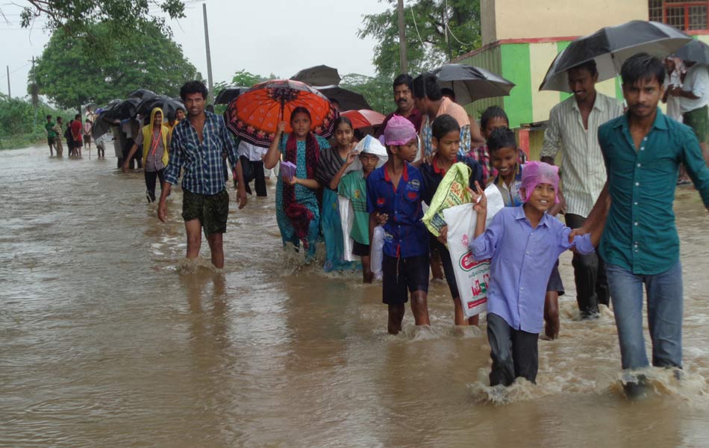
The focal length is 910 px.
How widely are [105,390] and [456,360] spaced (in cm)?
209

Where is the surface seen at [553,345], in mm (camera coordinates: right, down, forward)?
(1266, 772, 5789)

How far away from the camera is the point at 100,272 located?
9.46 meters

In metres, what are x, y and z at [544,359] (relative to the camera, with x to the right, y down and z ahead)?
(1.14, 0.81, 5.47)

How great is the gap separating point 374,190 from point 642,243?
79.0 inches

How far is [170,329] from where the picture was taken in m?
6.79

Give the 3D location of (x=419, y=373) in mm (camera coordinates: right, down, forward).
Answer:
(384, 879, 5344)

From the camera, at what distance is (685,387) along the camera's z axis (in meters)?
4.49

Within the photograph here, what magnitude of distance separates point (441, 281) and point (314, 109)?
228 cm

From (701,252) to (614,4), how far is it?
1102 cm

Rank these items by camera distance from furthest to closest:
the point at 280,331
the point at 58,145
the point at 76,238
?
the point at 58,145, the point at 76,238, the point at 280,331

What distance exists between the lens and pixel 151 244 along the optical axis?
37.2 feet

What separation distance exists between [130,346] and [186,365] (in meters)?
0.74

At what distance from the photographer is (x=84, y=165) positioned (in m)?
30.4

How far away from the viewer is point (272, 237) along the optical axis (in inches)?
448

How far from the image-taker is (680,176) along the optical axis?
13.0 m

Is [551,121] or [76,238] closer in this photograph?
[551,121]

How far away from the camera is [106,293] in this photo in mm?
8398

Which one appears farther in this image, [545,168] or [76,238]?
[76,238]

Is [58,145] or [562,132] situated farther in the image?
[58,145]

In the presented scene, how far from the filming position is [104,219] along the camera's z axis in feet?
46.4

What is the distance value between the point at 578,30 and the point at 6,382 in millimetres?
15165

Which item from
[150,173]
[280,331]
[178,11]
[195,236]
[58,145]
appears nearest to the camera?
[280,331]
